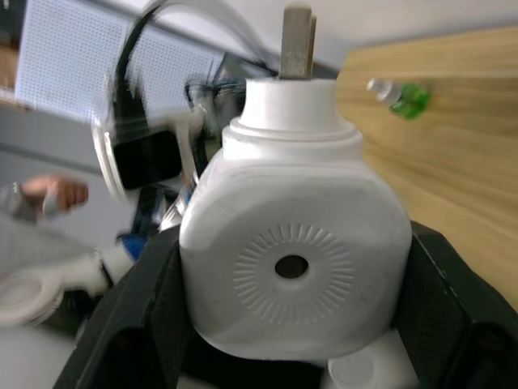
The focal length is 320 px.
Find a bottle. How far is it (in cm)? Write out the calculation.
Position in the image: (407, 99)
Endpoints: (370, 80), (425, 108)
Size in the image = sqrt((425 - 370)**2 + (108 - 80)**2) = 62 px
Real size ~ 8.2 cm
Distance = focal length * real size / size in the image = 320 * 8.2 / 62 = 42.3 cm
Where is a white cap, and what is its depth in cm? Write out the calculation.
Position in the image: (389, 91)
Endpoints: (367, 84), (400, 96)
Size in the image = sqrt((400 - 367)**2 + (96 - 84)**2) = 35 px
Real size ~ 4.7 cm
Distance = focal length * real size / size in the image = 320 * 4.7 / 35 = 43.0 cm
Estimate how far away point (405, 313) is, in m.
0.080
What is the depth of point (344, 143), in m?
0.073
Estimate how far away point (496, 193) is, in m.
0.302
